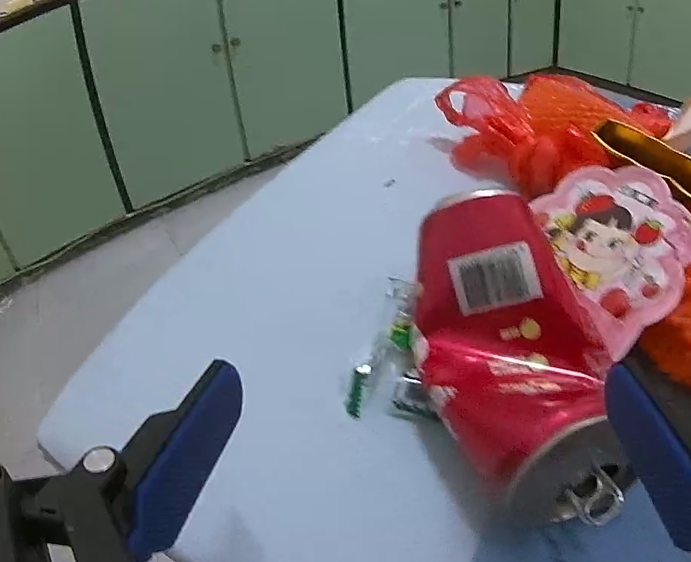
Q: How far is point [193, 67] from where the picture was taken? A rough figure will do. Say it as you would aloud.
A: One thousand two hundred sixty-nine millimetres.
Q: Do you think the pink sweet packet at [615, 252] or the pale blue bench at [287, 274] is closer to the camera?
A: The pink sweet packet.
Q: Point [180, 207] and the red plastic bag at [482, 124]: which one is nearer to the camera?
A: The red plastic bag at [482, 124].
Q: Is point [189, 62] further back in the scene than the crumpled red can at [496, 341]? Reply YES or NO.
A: YES.
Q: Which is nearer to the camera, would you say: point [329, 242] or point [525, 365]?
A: Point [525, 365].
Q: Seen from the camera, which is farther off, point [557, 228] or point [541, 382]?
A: Point [557, 228].
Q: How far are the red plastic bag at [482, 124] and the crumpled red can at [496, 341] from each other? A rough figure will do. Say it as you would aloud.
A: Two hundred ten millimetres.
